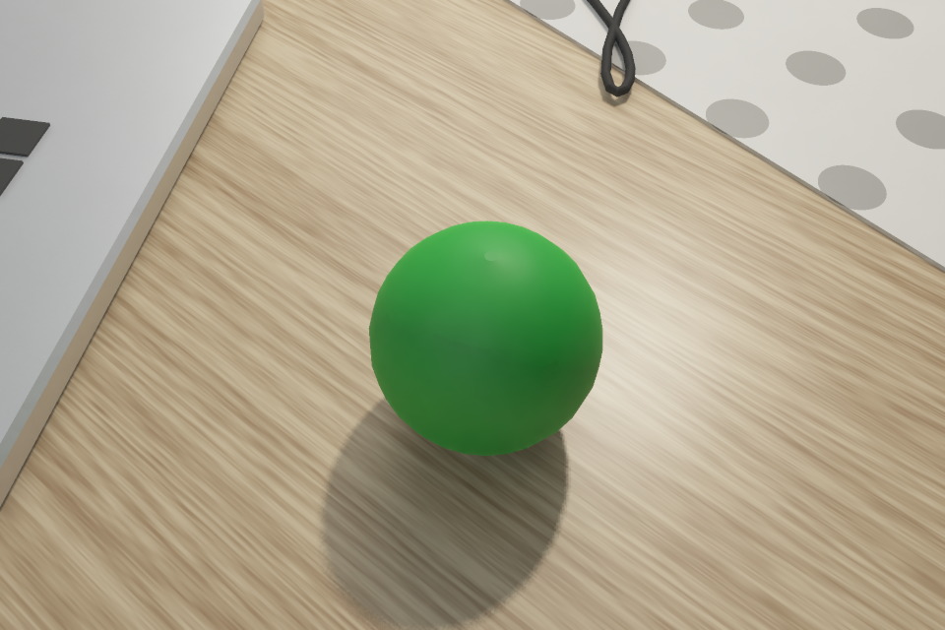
What's the distance to the ball at column 485, row 338 from the camera position?
A: 0.099 m B: 0.047 m C: 0.208 m D: 0.437 m
C
the depth at the point at column 97, row 212?
A: 0.161 m B: 0.504 m C: 0.091 m D: 0.285 m
D
What's farther from the viewpoint: the point at column 506, row 461 or the point at column 37, row 128?
A: the point at column 506, row 461 B: the point at column 37, row 128
B
Calculate the distance from the ball at column 485, row 338 to the point at column 97, row 212.
A: 0.141 m B: 0.097 m C: 0.206 m D: 0.300 m
A
